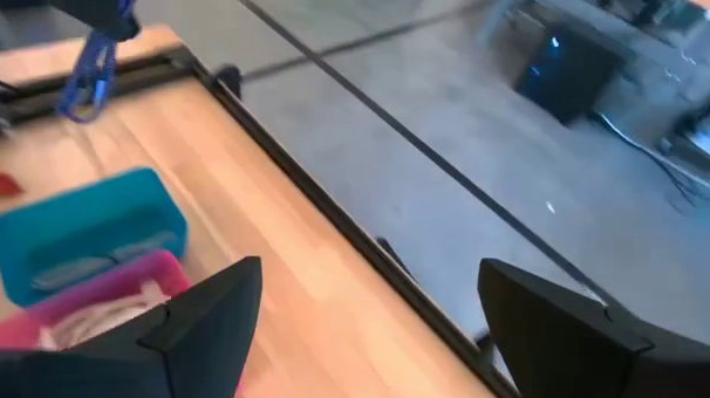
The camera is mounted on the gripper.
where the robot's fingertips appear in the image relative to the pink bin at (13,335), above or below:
above
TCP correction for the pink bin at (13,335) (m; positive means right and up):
[-0.340, -0.199]
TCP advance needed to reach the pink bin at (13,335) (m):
0.215
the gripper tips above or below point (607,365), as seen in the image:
above
